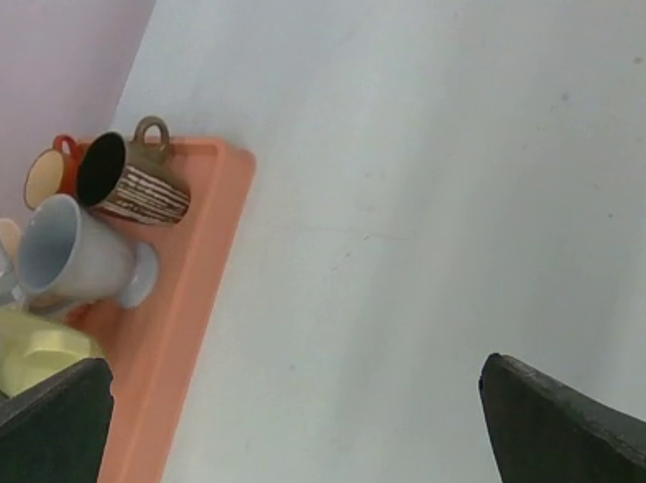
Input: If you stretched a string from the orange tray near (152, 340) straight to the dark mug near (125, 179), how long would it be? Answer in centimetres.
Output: They're about 14.4 cm apart.
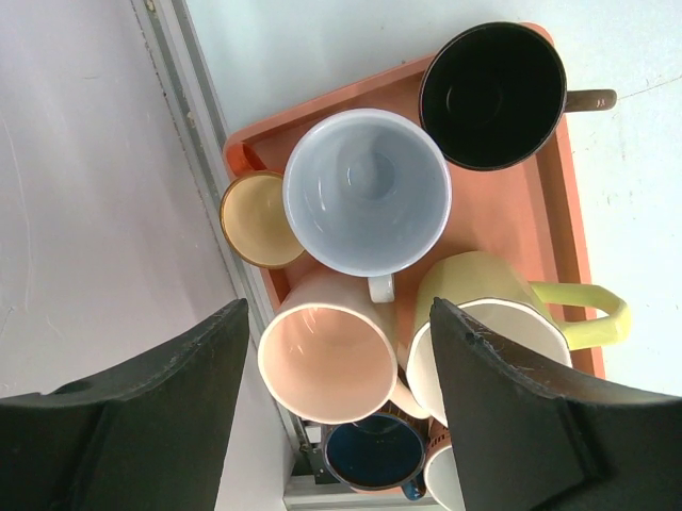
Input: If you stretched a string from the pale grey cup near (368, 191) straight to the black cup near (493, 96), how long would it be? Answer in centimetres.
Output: They're about 10.0 cm apart.
